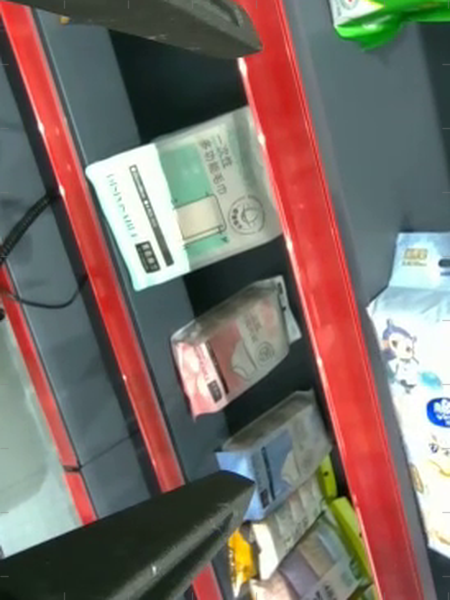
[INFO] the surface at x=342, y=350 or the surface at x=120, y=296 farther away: the surface at x=120, y=296
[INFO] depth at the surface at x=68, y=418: 115.4 cm
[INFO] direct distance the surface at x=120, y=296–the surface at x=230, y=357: 19.0 cm
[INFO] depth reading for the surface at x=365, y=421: 43.2 cm
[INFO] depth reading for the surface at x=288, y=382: 94.1 cm
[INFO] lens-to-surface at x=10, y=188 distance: 100.7 cm
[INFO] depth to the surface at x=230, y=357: 81.9 cm
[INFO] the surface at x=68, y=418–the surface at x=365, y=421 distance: 85.4 cm
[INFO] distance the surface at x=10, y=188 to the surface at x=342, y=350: 81.3 cm
